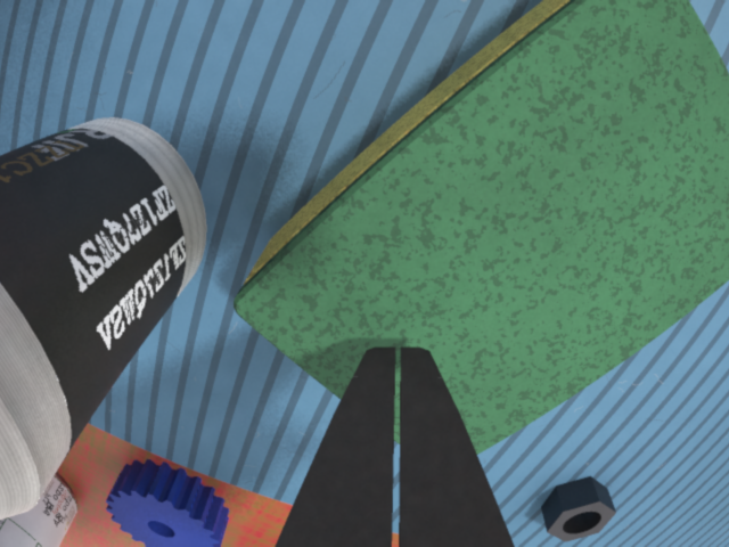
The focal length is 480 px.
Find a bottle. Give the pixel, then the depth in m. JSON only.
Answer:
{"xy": [37, 308], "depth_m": 0.061}

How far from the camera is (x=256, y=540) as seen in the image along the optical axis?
0.20m

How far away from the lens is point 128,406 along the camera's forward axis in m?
0.16

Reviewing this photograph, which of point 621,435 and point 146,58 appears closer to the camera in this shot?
point 146,58

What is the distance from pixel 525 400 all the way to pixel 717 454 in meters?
0.14

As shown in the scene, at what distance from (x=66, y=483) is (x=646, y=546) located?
302 millimetres

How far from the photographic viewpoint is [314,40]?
10.3 cm

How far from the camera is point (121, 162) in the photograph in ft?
0.31

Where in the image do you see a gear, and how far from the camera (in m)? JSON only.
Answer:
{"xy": [168, 505], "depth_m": 0.163}

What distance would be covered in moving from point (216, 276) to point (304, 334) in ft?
0.15

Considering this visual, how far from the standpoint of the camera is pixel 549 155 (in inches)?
3.09

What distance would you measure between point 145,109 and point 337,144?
0.05 m

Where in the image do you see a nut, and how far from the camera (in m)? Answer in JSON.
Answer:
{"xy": [574, 503], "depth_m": 0.157}

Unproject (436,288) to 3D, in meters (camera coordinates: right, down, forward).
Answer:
(0.014, 0.003, 0.092)

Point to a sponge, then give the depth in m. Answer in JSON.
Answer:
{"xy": [530, 215], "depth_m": 0.084}

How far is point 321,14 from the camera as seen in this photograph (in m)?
0.10

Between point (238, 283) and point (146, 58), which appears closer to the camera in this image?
point (146, 58)

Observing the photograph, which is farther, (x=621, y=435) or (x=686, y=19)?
(x=621, y=435)

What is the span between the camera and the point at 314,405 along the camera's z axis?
0.15m

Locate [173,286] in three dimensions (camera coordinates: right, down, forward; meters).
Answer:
(-0.047, 0.003, 0.111)

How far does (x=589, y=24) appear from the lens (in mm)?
67
